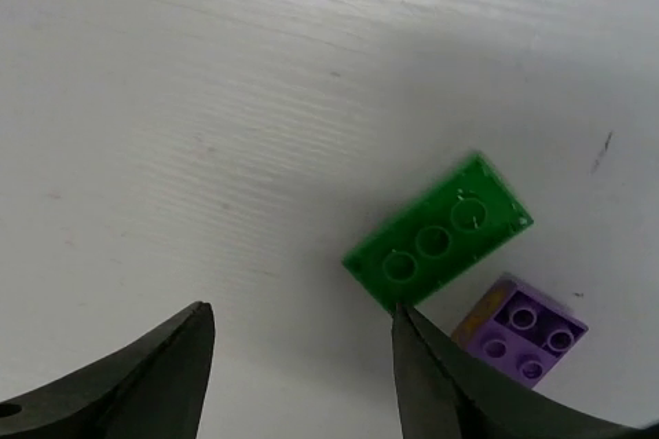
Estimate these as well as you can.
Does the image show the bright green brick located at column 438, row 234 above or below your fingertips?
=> above
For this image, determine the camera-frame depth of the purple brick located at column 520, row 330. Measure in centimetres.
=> 19.9
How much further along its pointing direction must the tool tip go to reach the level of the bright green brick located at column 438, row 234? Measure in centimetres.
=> 4.9
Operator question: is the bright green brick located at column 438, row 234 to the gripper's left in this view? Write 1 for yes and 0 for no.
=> 0
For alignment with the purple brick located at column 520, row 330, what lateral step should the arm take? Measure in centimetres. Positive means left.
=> -7.8
